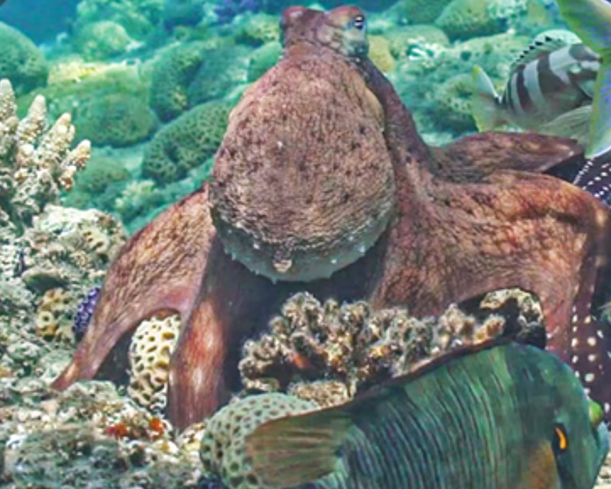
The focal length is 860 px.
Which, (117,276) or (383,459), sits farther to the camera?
(117,276)

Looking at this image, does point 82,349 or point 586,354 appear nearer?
point 586,354

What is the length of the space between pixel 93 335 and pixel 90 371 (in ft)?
0.75

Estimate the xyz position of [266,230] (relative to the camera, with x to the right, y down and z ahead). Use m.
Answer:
(-0.19, -0.06, 4.11)

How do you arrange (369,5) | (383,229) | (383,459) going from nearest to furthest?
(383,459) → (383,229) → (369,5)

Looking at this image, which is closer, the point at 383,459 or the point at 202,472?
the point at 383,459

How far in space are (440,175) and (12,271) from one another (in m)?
3.57

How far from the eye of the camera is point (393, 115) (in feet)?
15.5

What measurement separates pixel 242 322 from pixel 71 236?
8.45 ft

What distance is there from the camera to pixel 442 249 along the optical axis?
4539 mm

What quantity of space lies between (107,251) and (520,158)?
11.6 ft

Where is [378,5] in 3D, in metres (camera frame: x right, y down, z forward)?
(1.83, -5.99, 21.84)

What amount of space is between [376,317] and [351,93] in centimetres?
117

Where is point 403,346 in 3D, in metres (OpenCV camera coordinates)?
(0.48, 0.50, 4.21)

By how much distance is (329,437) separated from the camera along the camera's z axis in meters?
2.15

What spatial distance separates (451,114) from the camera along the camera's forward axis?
31.9 feet

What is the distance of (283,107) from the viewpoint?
4.30 m

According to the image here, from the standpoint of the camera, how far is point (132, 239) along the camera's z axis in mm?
5131

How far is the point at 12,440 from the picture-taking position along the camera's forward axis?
12.3ft

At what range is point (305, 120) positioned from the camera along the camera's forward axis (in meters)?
4.25

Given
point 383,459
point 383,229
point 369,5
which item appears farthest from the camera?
point 369,5

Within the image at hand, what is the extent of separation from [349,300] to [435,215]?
2.12ft

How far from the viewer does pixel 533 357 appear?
7.52ft
